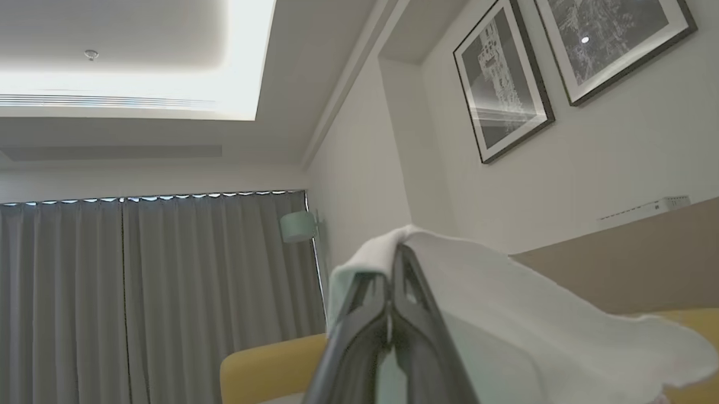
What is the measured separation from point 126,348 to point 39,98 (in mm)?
1827

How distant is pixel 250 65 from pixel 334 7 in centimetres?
75.8

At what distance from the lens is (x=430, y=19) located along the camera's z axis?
185.0 cm

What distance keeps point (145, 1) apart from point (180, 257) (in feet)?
6.456

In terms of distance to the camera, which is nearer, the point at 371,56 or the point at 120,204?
the point at 371,56

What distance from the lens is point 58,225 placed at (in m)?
2.988

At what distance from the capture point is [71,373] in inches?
105.44

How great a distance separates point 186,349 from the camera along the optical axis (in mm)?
2983

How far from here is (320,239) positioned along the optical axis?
133.77 inches

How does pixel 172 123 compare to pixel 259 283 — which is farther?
pixel 259 283

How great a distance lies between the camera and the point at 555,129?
1.368m

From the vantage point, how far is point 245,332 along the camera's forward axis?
316.9 cm

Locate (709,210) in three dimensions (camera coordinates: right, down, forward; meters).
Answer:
(0.736, 0.014, 0.714)

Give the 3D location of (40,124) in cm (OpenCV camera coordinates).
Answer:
(-211.6, -51.4, 257.7)

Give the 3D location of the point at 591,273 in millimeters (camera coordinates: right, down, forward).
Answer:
(642, 197, 974)

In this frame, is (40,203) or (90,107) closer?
(90,107)

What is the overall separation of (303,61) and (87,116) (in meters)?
1.455

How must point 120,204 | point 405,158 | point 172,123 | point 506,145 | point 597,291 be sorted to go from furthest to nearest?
point 120,204
point 172,123
point 405,158
point 506,145
point 597,291

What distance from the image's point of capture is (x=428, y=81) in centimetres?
212.5

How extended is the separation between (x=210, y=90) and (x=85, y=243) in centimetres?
161.1

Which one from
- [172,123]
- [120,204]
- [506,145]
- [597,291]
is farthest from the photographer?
[120,204]

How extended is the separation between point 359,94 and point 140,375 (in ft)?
8.625

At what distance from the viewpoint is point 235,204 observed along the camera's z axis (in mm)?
3525
